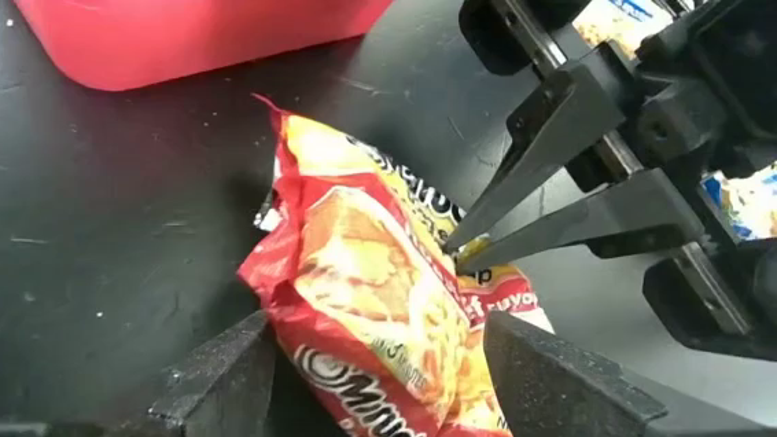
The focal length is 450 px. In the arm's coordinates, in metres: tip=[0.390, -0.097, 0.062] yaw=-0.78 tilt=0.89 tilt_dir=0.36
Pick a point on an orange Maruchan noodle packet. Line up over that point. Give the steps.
Orange Maruchan noodle packet: pixel (375, 314)
Going straight down, the gripper lands at: (378, 331)
Offset right in the image: about 0.000 m
Offset up in the image: about 0.004 m
Image right, in the arm's axes = (cos(yaw), sin(yaw)) = (cos(-0.78), sin(-0.78)) = (0.711, -0.703)
Image up, in the arm's axes = (-sin(yaw), cos(yaw)) = (0.703, 0.711)
Move = offset right * image right + offset up * image up = 0.000 * (0.711, -0.703) + 0.004 * (0.703, 0.711) = (0.003, 0.003) m
Target = tip + move = (0.390, -0.097) + (0.003, 0.003) = (0.393, -0.094) m
Distance to move = sqrt(0.003^2 + 0.003^2) = 0.004 m
Lined up to begin with (within 0.02 m)? 0.004 < 0.02, so yes
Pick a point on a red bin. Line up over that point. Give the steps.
Red bin: pixel (122, 43)
Going straight down, the gripper lands at: (378, 331)
Offset right in the image: about -0.077 m
Offset up in the image: about 0.099 m
Image right, in the arm's axes = (cos(yaw), sin(yaw)) = (cos(-0.78), sin(-0.78)) = (0.711, -0.703)
Image up, in the arm's axes = (-sin(yaw), cos(yaw)) = (0.703, 0.711)
Move = offset right * image right + offset up * image up = -0.077 * (0.711, -0.703) + 0.099 * (0.703, 0.711) = (0.015, 0.125) m
Target = tip + move = (0.390, -0.097) + (0.015, 0.125) = (0.405, 0.028) m
Distance to move = sqrt(0.015^2 + 0.125^2) = 0.126 m
Lined up to begin with (within 0.02 m)? 0.126 >= 0.02, so no
